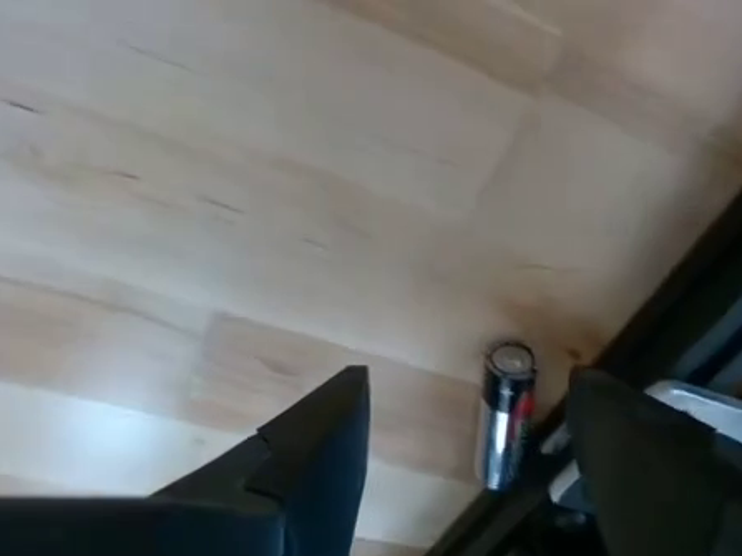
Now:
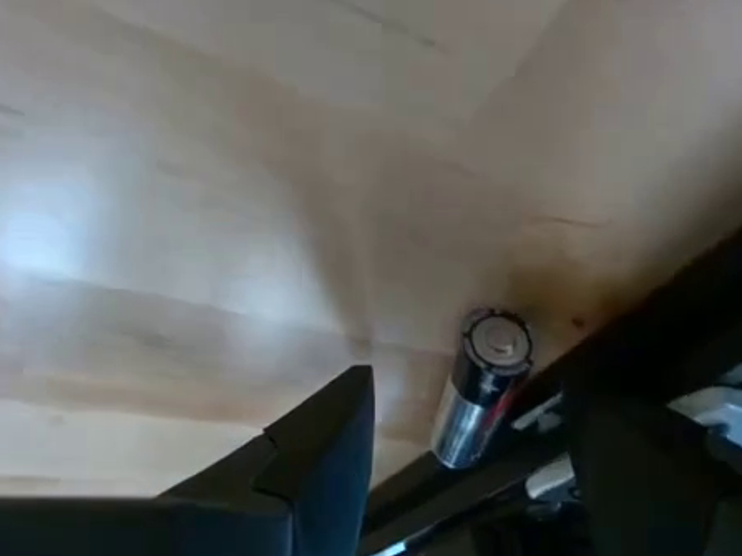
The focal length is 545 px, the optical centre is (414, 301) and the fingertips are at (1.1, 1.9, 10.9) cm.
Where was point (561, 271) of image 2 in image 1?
[549, 308]
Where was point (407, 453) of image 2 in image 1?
[465, 495]
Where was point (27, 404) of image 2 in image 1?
[182, 425]
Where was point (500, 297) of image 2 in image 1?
[509, 330]
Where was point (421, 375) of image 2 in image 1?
[464, 407]
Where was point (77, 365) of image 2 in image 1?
[225, 391]
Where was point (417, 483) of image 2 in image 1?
[472, 522]
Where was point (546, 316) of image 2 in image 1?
[546, 345]
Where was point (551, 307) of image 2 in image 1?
[549, 338]
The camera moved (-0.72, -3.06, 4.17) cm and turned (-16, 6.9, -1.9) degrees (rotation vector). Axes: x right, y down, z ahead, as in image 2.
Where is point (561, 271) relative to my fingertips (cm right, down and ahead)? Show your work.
Match in image 1: (549, 308)
Lens distortion: small
Without the rotation = (549, 308) rotated by (16, -6.9, 1.9) degrees = (486, 157)
Disparity in y = 157 - 271 = -114 px
Pixels from centre = 157 - 301 = -144 px
Depth = (focal length · move down - pixels from centre · move ahead) / disparity = (545 · (-3.06) - (-144) · 4.17) / (-114) = (-1667.7 - (-600.48)) / (-114) = -1067.22 / (-114) = 9.4 cm
Right of the camera = (x - centre x) · depth / focal length = (561 - 414) · 9.4 / 545 = 2.5 cm
Down from the camera = (y - centre y) · depth / focal length = (271 - 301) · 9.4 / 545 = -0.5 cm
Offset = (right, down, depth) - fingertips = (2.5, -0.5, 9.4) - (1.1, 1.9, 10.9) = (1.4, -2.4, -1.5) cm
Between the fingers? no
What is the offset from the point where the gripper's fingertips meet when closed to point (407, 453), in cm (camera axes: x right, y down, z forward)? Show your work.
Match in image 1: (465, 495)
Lens distortion: small
Without the rotation = (465, 495) rotated by (16, -6.9, 1.9) degrees = (394, 335)
Disparity in y = 335 - 453 = -118 px
Pixels from centre = 335 - 301 = 34 px
Depth = (focal length · move down - pixels from centre · move ahead) / disparity = (545 · (-3.06) - 34 · 4.17) / (-118) = (-1667.7 - 141.78) / (-118) = -1809.48 / (-118) = 15.3 cm
Right of the camera = (x - centre x) · depth / focal length = (407 - 414) · 15.3 / 545 = -0.2 cm
Down from the camera = (y - centre y) · depth / focal length = (453 - 301) · 15.3 / 545 = 4.3 cm
Offset = (right, down, depth) - fingertips = (-0.2, 4.3, 15.3) - (1.1, 1.9, 10.9) = (-1.3, 2.4, 4.4) cm
Between the fingers? no
